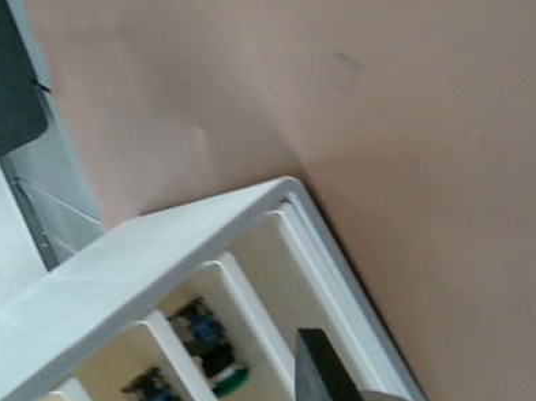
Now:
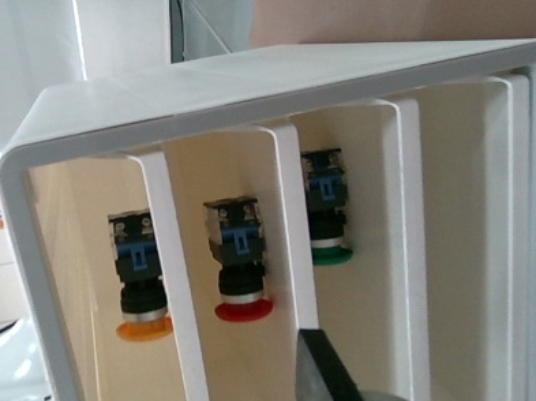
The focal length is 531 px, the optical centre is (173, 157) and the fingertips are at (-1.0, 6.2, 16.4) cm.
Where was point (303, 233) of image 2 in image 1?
[199, 382]
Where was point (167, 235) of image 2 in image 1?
out of view
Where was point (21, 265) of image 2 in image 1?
out of view
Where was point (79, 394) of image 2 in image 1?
out of view
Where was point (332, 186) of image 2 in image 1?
[209, 327]
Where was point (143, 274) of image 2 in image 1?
out of view
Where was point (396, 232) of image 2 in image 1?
[264, 344]
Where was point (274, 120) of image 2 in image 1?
[143, 312]
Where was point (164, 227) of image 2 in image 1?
out of view
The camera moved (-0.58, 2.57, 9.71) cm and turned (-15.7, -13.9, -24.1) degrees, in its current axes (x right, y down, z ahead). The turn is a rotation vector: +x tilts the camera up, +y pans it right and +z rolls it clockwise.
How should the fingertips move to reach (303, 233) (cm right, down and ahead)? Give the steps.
In image 1: (199, 382)
Lens distortion: small
With the camera's turn undone = (199, 382) rotated by (15.7, 13.9, 24.1) degrees = (261, 249)
Shift in x = 261 − 303 = -42 px
Pixels from centre = 261 − 173 = 88 px
Depth = (focal length × move right − pixels from centre × move ahead) ÷ shift = (531 × (-0.58) − 88 × 9.71) ÷ (-42) = (-307.98 − 854.48) ÷ (-42) = -1162.46 ÷ (-42) = 27.7 cm
Right of the camera = (x − centre x) × depth ÷ focal length = (303 − 173) × 27.7 ÷ 531 = 6.8 cm
Down from the camera = (y − centre y) × depth ÷ focal length = (233 − 157) × 27.7 ÷ 531 = 4.0 cm
Offset = (right, down, depth) − fingertips = (6.8, 4.0, 27.7) − (-1.0, 6.2, 16.4) = (7.8, -2.2, 11.3) cm
Between the fingers? no
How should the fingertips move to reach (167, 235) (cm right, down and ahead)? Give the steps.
In image 1: out of view, so can't triangulate
Depth by eye ≈ 25.3 cm
Right of the camera = (x − centre x) × depth ÷ focal length = (167 − 173) × 25.3 ÷ 531 = -0.3 cm
Down from the camera = (y − centre y) × depth ÷ focal length = (235 − 157) × 25.3 ÷ 531 = 3.7 cm
Offset = (right, down, depth) − fingertips = (-0.3, 3.7, 25.3) − (-1.0, 6.2, 16.4) = (0.7, -2.5, 8.9) cm
Between the fingers? no
